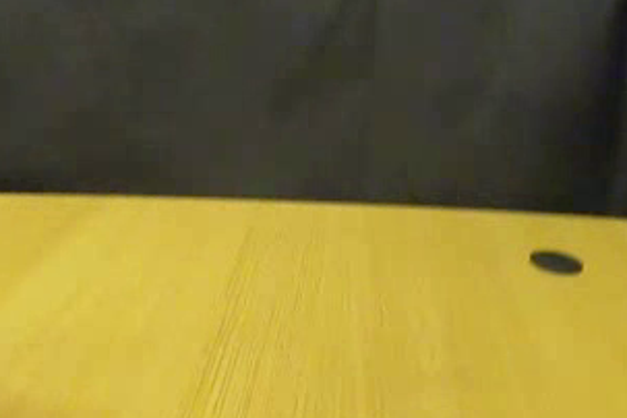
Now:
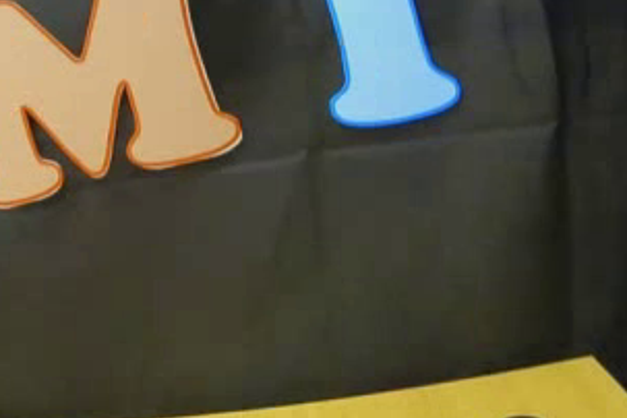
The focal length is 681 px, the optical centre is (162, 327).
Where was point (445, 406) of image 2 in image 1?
[477, 228]
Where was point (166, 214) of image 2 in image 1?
out of view
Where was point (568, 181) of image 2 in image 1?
out of view
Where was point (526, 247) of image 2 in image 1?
[578, 94]
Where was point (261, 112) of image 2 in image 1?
out of view
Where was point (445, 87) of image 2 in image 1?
out of view
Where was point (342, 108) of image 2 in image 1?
out of view
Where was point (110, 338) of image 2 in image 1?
[132, 112]
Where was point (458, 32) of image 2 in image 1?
out of view
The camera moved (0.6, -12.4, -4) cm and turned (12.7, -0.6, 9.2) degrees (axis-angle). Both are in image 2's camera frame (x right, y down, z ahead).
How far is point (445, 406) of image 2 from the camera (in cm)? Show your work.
Same point in image 1: (477, 228)
Lens distortion: too large to triangulate
Estimated depth ≈ 72.6 cm
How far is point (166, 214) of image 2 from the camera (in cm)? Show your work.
Same point in image 1: out of view, so can't triangulate
Estimated depth ≈ 82.2 cm
